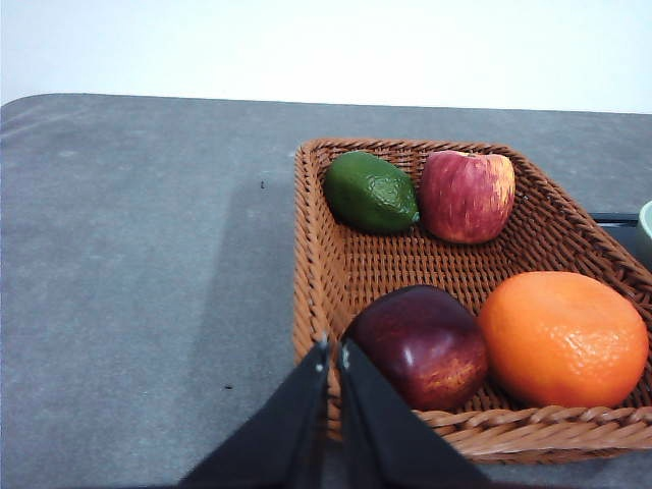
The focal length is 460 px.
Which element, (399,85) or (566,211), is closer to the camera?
(566,211)

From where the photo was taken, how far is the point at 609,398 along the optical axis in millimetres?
206

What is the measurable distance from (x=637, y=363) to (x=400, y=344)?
0.107 m

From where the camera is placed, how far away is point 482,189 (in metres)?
0.330

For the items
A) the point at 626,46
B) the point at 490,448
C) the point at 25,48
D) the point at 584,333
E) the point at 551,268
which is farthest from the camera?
the point at 626,46

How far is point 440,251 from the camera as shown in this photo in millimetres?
361

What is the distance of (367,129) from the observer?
0.616 meters

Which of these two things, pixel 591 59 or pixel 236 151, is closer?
pixel 236 151

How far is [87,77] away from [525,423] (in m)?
0.695

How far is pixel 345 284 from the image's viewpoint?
316mm

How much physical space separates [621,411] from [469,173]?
191 millimetres

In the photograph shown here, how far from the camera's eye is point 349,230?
37.7cm

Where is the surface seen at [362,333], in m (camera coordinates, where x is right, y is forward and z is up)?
(0.011, 0.211, -0.041)

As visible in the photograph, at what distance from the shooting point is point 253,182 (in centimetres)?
46.2

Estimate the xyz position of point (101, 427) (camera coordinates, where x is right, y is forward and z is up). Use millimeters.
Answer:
(-116, 228, -90)

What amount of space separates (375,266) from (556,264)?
0.402ft

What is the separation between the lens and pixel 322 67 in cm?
66.7

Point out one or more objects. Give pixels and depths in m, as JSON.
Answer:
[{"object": "dark red fruit", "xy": [422, 344], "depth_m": 0.198}, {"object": "red-yellow apple", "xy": [468, 194], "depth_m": 0.330}, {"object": "orange", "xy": [563, 337], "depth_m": 0.208}]
